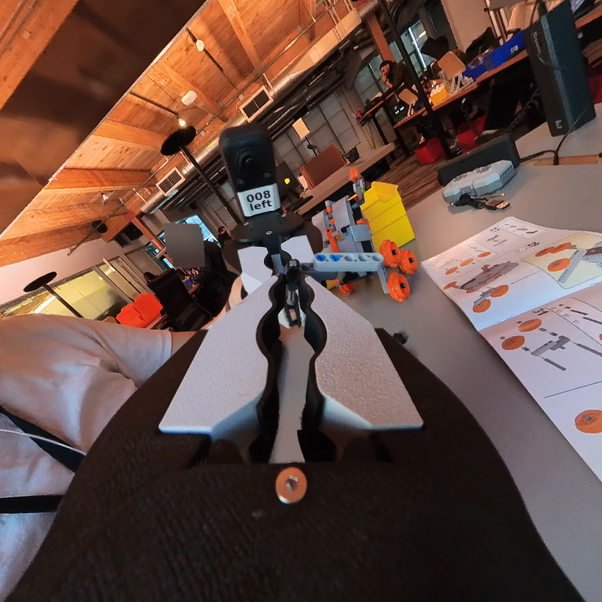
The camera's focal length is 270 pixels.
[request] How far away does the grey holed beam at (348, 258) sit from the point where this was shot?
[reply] 15.6 centimetres
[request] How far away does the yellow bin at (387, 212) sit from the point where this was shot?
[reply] 47.6 centimetres
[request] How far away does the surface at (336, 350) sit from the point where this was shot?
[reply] 8.7 centimetres
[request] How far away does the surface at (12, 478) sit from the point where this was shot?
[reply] 24.5 centimetres
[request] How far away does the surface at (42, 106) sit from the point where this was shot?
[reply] 236.5 centimetres
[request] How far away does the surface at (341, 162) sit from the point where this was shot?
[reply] 272.2 centimetres
